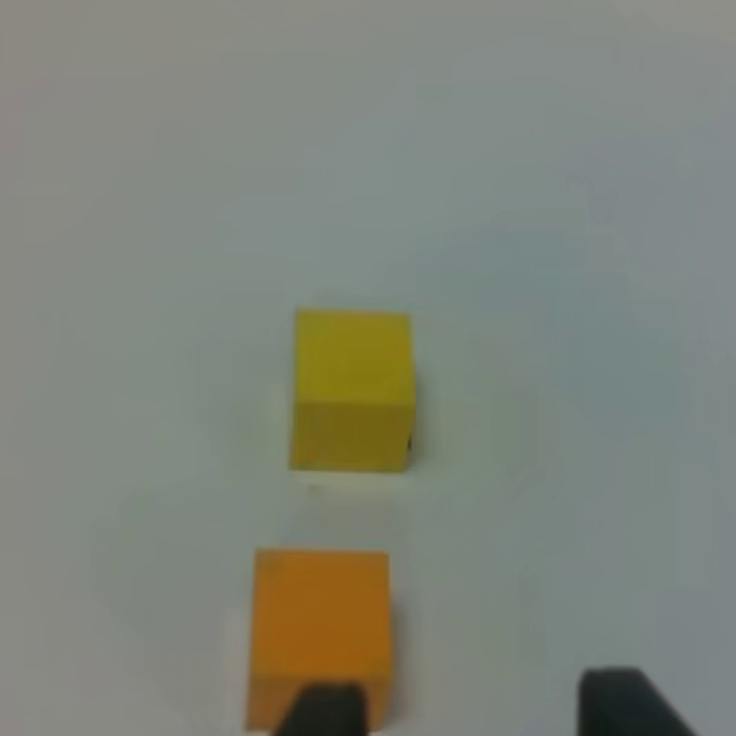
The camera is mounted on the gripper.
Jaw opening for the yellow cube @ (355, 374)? 3.9 cm.
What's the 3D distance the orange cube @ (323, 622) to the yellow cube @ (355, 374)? 9.1 cm.
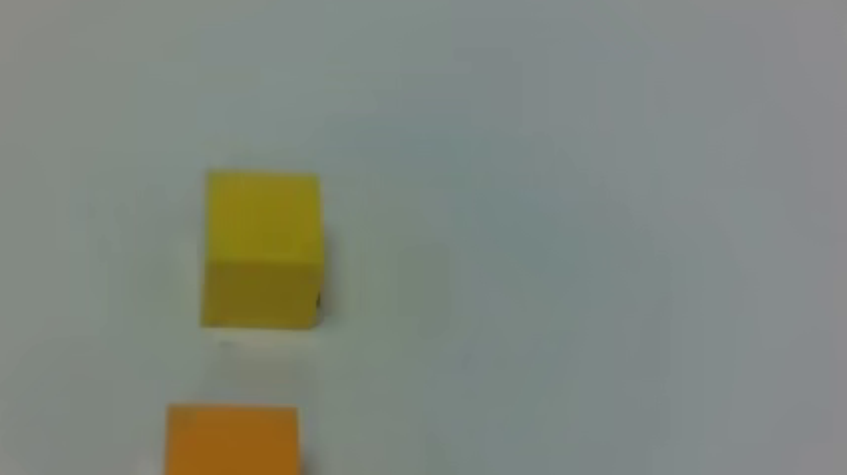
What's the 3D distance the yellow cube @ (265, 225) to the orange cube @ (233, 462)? 9.0 cm.
